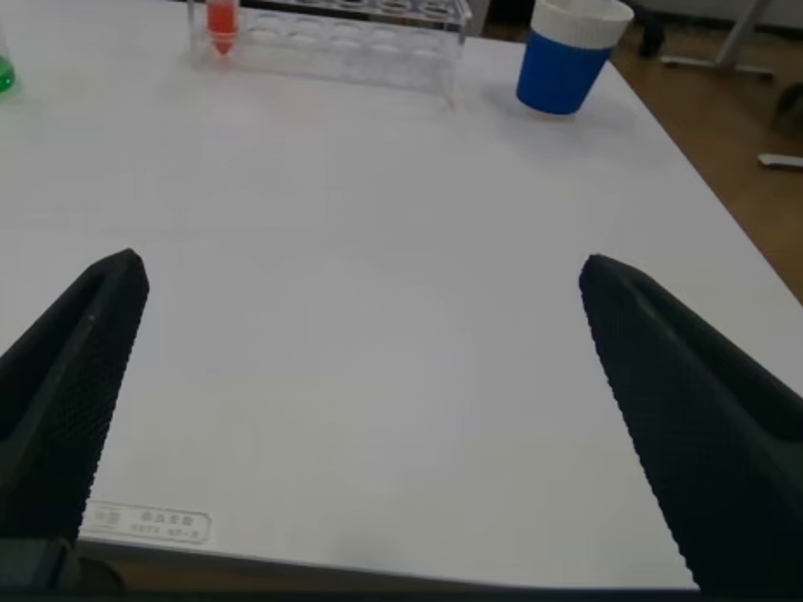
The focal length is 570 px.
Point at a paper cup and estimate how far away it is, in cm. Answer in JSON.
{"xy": [574, 39], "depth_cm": 44.2}
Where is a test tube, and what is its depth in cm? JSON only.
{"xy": [224, 19], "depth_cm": 48.5}
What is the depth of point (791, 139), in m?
2.181
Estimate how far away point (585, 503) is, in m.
0.238
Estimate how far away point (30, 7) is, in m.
0.570
